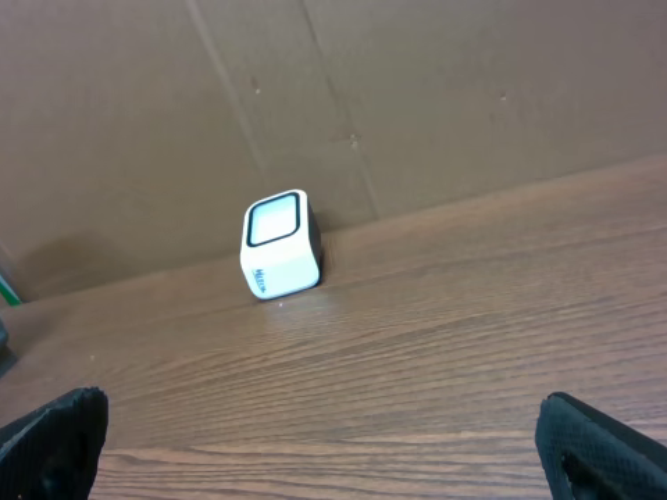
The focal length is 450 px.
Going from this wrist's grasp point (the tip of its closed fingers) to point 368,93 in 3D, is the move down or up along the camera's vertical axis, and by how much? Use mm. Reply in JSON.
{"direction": "up", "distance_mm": 231}

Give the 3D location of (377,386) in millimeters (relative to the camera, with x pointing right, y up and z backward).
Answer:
(35, -109, -360)

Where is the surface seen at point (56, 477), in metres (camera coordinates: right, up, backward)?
(-0.050, -0.041, -0.080)

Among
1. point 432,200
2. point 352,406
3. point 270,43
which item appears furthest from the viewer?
point 432,200

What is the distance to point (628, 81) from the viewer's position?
49.4 centimetres

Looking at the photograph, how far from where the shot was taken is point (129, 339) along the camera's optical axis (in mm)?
596

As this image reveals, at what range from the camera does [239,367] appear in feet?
1.480

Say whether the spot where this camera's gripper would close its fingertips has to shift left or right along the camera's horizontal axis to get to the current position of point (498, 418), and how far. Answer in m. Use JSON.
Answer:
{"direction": "right", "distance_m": 0.110}

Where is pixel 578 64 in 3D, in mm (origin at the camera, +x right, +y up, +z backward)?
(270, 204, -496)

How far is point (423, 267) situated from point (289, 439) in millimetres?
236

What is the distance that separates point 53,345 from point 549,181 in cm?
74.0

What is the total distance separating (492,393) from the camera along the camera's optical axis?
0.315 meters

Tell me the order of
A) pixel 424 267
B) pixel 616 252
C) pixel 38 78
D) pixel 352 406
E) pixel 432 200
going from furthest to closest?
pixel 38 78 → pixel 432 200 → pixel 424 267 → pixel 616 252 → pixel 352 406

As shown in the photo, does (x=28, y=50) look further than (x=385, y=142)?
Yes

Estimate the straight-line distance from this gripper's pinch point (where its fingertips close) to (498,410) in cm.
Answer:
24.6

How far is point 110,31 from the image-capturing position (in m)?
0.602

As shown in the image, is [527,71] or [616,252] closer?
[616,252]

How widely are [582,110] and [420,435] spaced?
0.423 metres

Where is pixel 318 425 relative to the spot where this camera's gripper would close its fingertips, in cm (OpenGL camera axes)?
(-0.9, -10.0, -25.1)

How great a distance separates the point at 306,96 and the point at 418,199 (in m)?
0.204

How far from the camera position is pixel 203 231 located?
740 millimetres

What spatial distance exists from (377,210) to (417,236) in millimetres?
101

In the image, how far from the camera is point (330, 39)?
54.4 cm

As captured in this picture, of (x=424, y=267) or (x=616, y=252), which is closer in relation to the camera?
(x=616, y=252)

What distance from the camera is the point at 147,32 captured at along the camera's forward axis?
59.1 cm

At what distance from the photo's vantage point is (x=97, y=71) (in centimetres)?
63.8

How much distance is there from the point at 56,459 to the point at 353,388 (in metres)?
0.307
